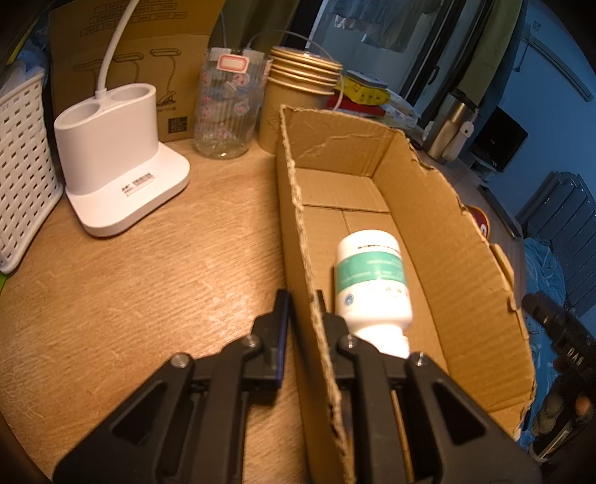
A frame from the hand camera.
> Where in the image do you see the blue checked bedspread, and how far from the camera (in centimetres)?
Not in this picture.
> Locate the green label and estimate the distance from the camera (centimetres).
(370, 267), 11.3 centimetres
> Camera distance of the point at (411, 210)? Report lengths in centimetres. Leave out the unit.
18.4
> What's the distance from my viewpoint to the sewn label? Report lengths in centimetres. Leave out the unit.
Not in view.
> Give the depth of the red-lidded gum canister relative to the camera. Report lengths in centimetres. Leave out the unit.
No red-lidded gum canister visible.
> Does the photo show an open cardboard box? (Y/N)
Y.
